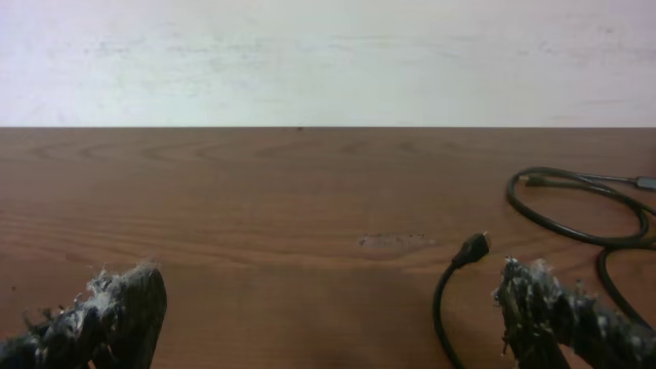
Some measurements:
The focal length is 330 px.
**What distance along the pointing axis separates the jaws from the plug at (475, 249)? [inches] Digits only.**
7.9

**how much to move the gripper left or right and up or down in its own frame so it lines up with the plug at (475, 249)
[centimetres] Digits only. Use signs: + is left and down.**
-14.7, 12.4

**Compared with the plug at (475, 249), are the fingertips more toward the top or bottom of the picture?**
bottom

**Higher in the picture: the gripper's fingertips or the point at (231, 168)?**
the point at (231, 168)

